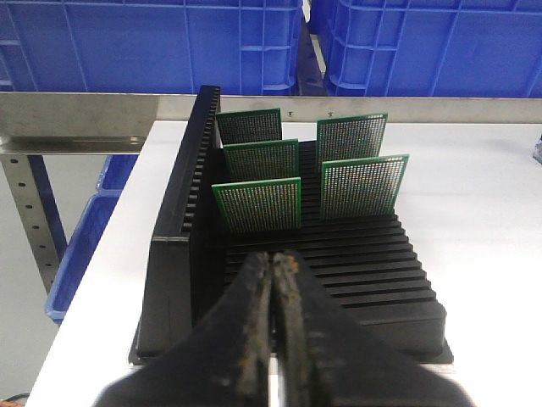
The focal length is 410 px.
> If I'm looking through this camera, how far away is the black slotted rack near x=373, y=281?
A) 28.8 cm B) 47.3 cm
A
> If I'm looking through this camera, how far away is point x=463, y=181?
A) 46.5 cm B) 15.0 cm C) 26.4 cm
A
> If I'm looking through this camera, how far away is point x=497, y=81?
A) 58.1 cm B) 103.4 cm
A
> If I'm looking through this camera, how far away is point x=442, y=200?
A) 84.0 cm B) 43.2 cm C) 22.2 cm
B
> If I'm looking through this camera, how far away is point x=226, y=164?
A) 35.7 cm B) 70.8 cm
A
